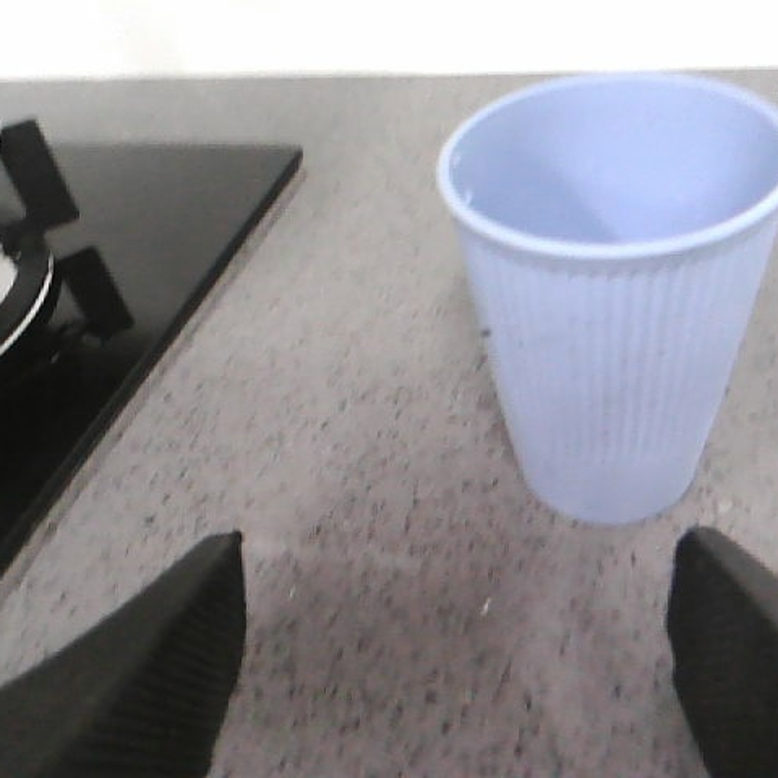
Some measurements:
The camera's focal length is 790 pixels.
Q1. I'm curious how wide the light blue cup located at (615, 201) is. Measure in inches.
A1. approx. 2.8 in

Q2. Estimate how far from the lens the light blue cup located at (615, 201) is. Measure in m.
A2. approx. 0.226 m

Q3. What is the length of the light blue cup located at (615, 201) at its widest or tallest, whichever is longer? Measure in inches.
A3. approx. 4.4 in

